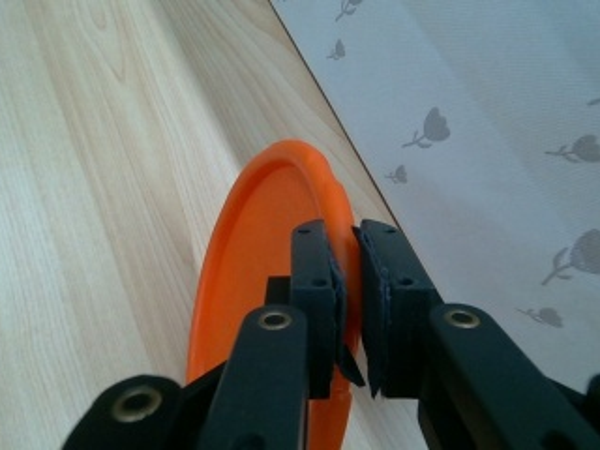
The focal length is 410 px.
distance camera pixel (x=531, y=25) roughly 154 mm
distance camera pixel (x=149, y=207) roughly 252 mm
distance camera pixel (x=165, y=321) roughly 228 mm
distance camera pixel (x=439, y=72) roughly 202 mm
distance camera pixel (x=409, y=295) roughly 78 mm
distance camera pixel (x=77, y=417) roughly 203 mm
